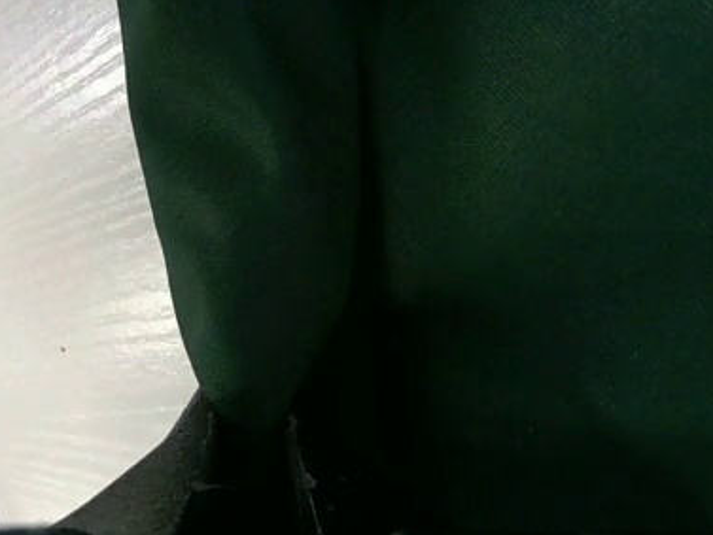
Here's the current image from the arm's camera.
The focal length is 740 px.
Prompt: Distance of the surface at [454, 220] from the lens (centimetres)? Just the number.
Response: 12.0

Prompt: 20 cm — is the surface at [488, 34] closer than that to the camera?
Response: Yes

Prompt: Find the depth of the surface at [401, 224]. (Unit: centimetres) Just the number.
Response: 12.6

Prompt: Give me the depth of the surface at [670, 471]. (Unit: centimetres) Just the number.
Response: 11.1

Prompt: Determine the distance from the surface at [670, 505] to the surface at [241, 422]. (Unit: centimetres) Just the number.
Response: 6.6

